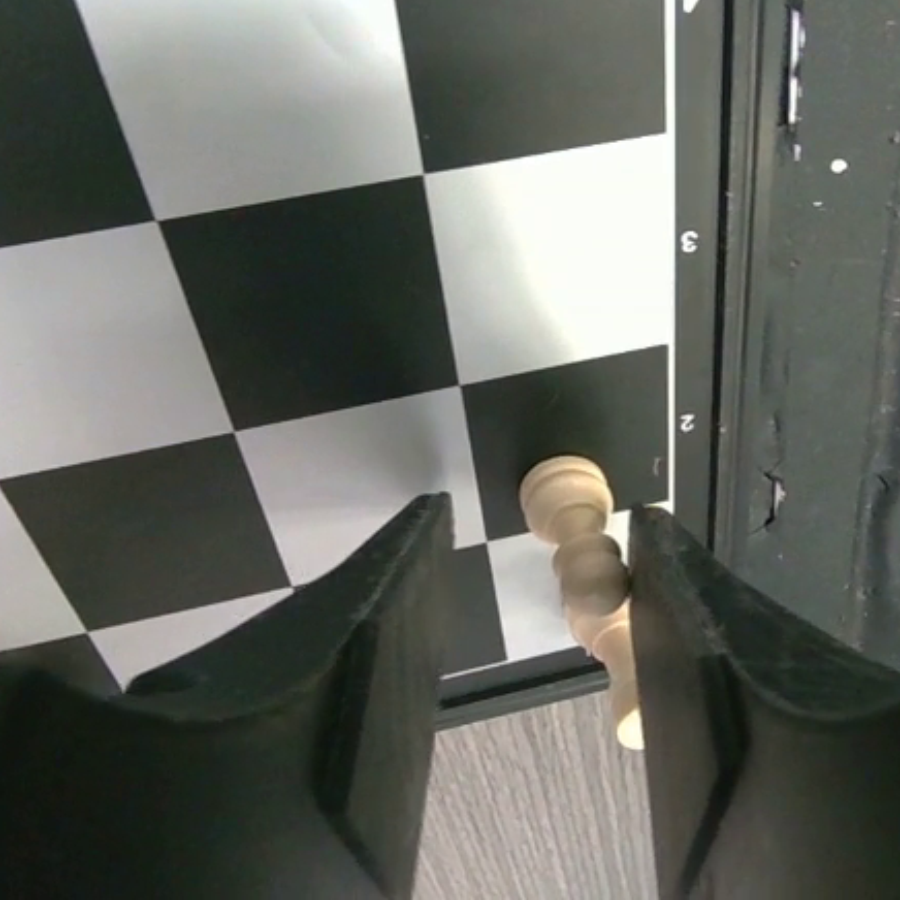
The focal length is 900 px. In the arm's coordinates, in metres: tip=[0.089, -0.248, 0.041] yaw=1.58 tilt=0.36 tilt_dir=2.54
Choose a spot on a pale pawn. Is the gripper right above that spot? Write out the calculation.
Pale pawn: at (581, 560)
Going straight down, the gripper lands at: (530, 511)
Error right in the image ≈ 0.006 m
Error up in the image ≈ -0.001 m
Image right, in the arm's axes = (cos(yaw), sin(yaw)) = (cos(1.58), sin(1.58)) = (-0.009, 1.000)
Image up, in the arm's axes = (-sin(yaw), cos(yaw)) = (-1.000, -0.009)
Move = error right × image right + error up × image up = 0.006 × (-0.009, 1.000) + (-0.001) × (-1.000, -0.009) = (0.001, 0.006) m
Target = tip + move = (0.089, -0.248) + (0.001, 0.006) = (0.090, -0.242) m
Length of the move = √(0.001² + 0.006²) = 0.006 m
Lined up (within 0.02 m)? 0.006 < 0.02, so yes
